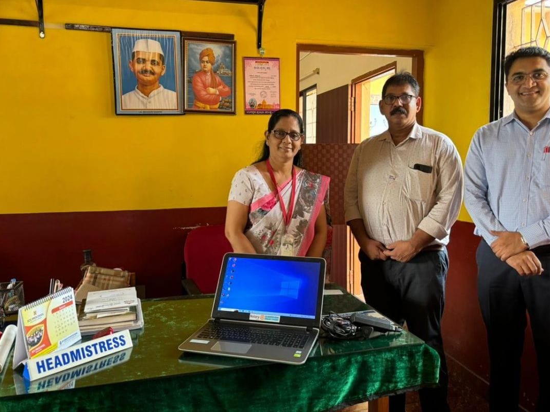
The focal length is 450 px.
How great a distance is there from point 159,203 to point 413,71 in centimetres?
183

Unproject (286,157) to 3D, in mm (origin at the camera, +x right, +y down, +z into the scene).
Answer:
(48, -193, 1810)

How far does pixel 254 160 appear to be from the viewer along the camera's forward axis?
8.83 ft

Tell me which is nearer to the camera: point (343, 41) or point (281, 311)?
point (281, 311)

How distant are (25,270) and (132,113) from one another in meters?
1.03

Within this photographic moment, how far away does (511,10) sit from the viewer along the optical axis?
7.75ft

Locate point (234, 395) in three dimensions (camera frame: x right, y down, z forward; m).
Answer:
(-0.10, 0.47, 1.13)

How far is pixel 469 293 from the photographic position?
2554 millimetres

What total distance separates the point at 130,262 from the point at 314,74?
11.2ft

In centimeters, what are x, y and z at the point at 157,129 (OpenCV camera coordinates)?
(-66, -43, 255)

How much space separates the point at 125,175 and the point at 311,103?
139 inches

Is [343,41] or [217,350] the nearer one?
[217,350]

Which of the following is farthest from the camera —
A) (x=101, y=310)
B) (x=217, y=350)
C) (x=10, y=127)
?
(x=10, y=127)

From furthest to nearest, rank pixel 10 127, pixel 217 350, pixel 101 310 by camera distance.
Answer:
1. pixel 10 127
2. pixel 101 310
3. pixel 217 350

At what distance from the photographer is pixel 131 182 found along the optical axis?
2547 mm

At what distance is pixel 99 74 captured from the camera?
2466mm

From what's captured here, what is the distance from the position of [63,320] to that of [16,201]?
4.79 ft

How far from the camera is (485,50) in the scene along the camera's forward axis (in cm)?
248

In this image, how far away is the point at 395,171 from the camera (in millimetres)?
1946

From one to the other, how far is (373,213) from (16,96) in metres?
1.92

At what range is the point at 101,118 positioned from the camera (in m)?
2.49

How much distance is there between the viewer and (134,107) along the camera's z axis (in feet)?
8.19
